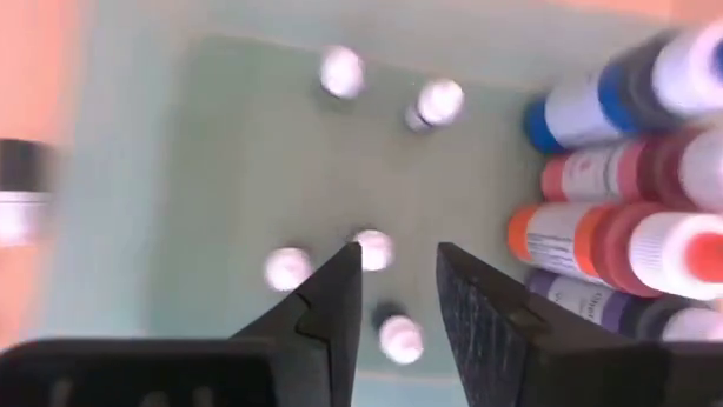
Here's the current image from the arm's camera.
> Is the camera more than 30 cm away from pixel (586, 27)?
no
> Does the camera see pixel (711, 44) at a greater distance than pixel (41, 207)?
no
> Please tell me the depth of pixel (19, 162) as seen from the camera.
16.5 cm
